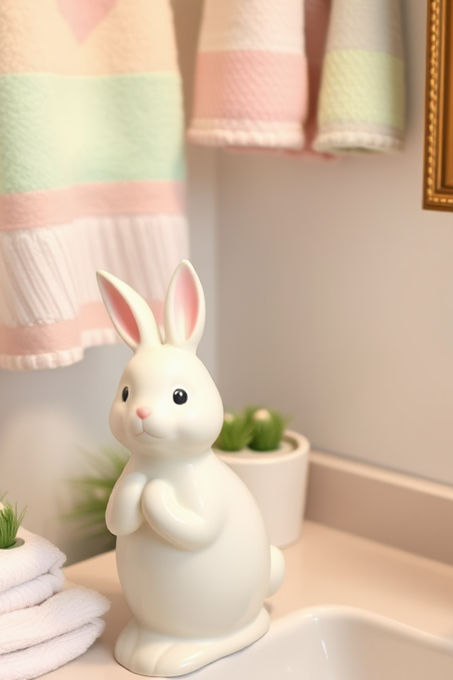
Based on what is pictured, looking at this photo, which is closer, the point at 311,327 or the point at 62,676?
the point at 62,676

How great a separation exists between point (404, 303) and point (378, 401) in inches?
4.2

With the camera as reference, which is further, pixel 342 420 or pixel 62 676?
pixel 342 420

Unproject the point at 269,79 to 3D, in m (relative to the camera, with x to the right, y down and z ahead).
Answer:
(0.04, -0.24, 1.08)

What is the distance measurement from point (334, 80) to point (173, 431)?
0.39 meters

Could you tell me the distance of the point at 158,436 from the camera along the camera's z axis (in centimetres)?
87

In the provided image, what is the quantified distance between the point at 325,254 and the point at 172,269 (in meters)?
0.19

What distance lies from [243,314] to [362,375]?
0.18m

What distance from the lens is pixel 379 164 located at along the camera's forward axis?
1.17 m

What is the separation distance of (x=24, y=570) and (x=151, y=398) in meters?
0.18

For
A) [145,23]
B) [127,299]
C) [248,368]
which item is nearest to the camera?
[127,299]

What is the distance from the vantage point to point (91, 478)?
1246 mm

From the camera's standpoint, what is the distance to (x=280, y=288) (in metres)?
1.29

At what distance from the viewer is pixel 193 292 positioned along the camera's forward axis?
922 millimetres

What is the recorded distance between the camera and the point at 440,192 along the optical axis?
3.48ft

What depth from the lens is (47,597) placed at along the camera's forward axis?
3.13 feet

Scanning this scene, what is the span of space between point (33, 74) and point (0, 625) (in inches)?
17.5

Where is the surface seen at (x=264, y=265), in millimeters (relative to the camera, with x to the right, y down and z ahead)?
(42, -82, 1302)

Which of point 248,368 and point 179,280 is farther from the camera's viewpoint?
point 248,368

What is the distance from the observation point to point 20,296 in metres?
1.01

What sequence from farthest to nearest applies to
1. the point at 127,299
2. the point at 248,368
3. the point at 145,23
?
1. the point at 248,368
2. the point at 145,23
3. the point at 127,299

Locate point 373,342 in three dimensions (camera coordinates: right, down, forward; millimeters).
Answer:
(148, 2, 1203)

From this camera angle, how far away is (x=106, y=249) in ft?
3.67
